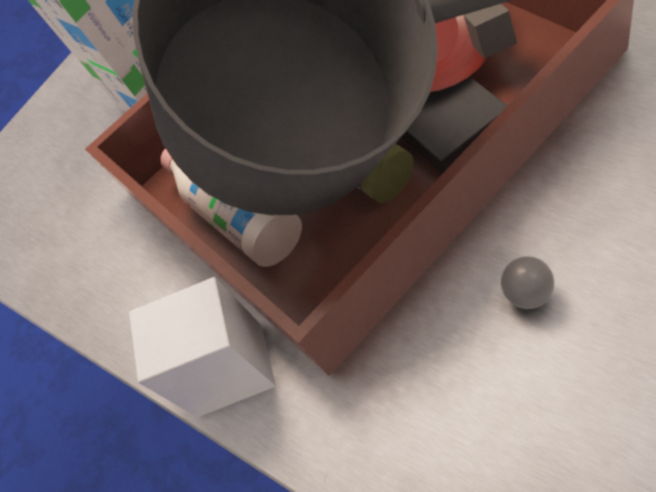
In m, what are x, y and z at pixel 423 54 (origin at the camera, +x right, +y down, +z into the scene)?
(0.068, -0.137, 0.486)

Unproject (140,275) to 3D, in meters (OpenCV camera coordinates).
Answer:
(-0.174, 0.028, 0.645)

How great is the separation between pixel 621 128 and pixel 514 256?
15.1 cm

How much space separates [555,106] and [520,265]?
0.517 ft

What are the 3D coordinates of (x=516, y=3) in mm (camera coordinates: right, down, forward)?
(186, -240, 665)

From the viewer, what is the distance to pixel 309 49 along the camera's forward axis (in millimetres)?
572

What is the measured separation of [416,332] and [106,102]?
1.502ft

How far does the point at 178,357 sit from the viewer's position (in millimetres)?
481

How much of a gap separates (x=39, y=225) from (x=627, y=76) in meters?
0.59

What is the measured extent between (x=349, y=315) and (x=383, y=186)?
0.13m

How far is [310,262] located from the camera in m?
0.59

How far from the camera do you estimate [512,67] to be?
63.3cm

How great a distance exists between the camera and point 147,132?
665 mm

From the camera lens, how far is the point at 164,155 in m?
0.65

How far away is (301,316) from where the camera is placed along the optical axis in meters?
0.57

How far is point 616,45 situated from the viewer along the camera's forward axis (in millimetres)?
587

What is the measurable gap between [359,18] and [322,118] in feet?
0.29

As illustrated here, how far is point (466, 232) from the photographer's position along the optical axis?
22.35 inches
